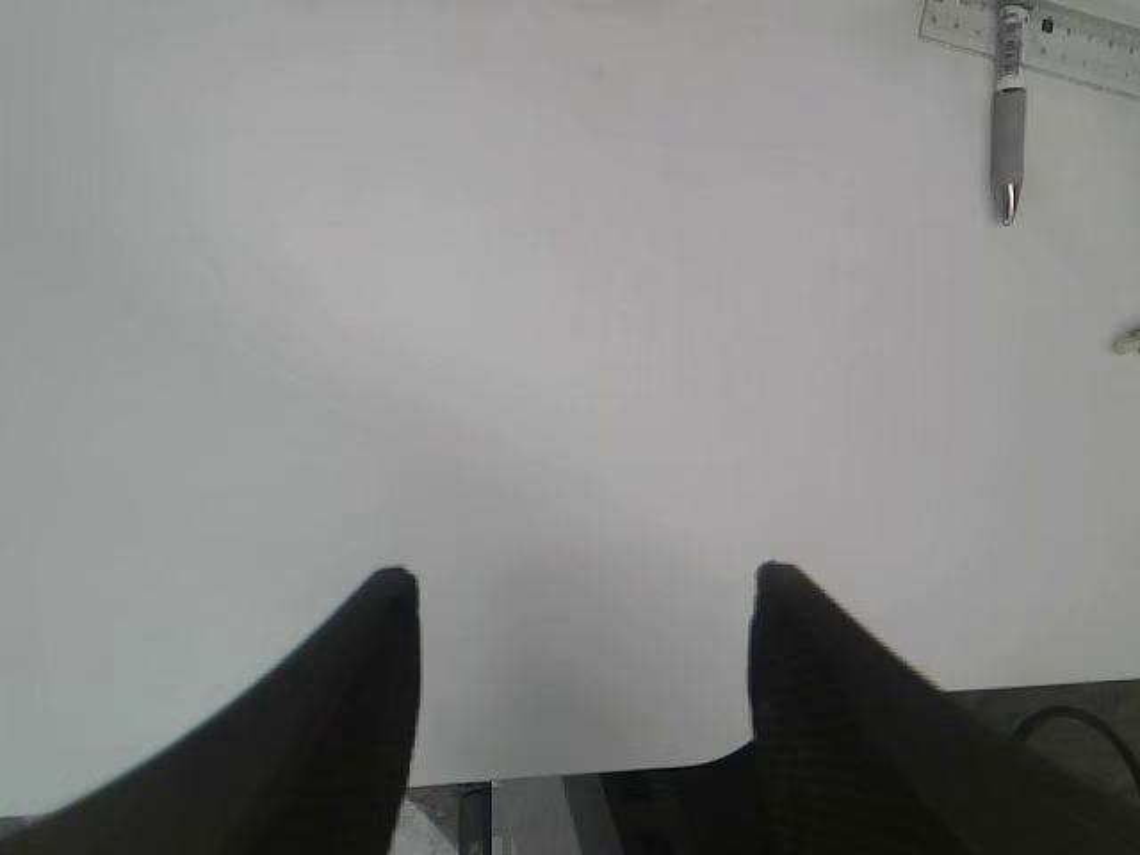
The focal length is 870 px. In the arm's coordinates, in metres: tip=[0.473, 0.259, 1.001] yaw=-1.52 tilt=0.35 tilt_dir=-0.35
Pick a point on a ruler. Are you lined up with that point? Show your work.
Ruler: at (1074, 45)
Going straight down, the gripper lands at: (497, 450)
Offset right in the image ≈ 0.244 m
Offset up in the image ≈ 0.172 m
Image right, in the arm's axes = (cos(yaw), sin(yaw)) = (cos(-1.52), sin(-1.52)) = (0.051, -0.999)
Image up, in the arm's axes = (-sin(yaw), cos(yaw)) = (0.999, 0.051)
Move = offset right × image right + offset up × image up = 0.244 × (0.051, -0.999) + 0.172 × (0.999, 0.051) = (0.184, -0.235) m
Target = tip + move = (0.473, 0.259) + (0.184, -0.235) = (0.657, 0.024) m
Length of the move = √(0.184² + (-0.235)²) = 0.298 m
Lined up (within 0.02 m)? 0.298 ≥ 0.02, so no
